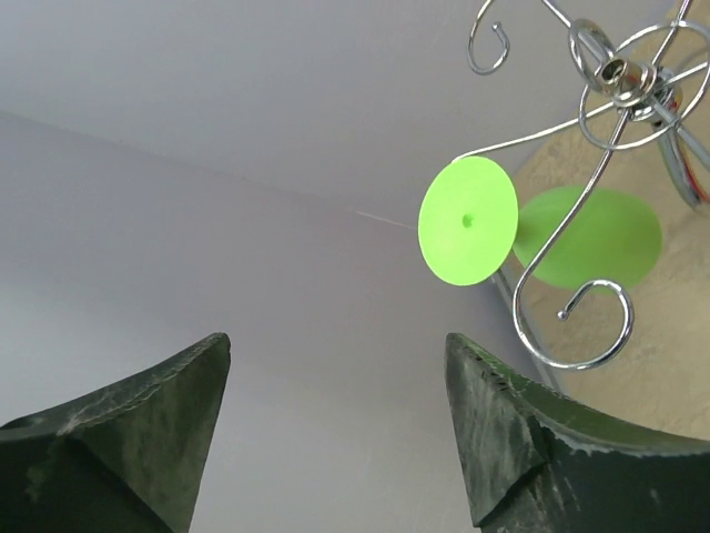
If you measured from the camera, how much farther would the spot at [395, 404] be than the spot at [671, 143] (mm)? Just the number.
286
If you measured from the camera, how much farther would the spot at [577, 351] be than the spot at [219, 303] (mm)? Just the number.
82
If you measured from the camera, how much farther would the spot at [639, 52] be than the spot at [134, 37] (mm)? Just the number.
85
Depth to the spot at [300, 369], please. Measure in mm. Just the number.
454
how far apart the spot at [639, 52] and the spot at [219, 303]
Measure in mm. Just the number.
588
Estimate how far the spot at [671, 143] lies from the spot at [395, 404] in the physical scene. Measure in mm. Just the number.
369
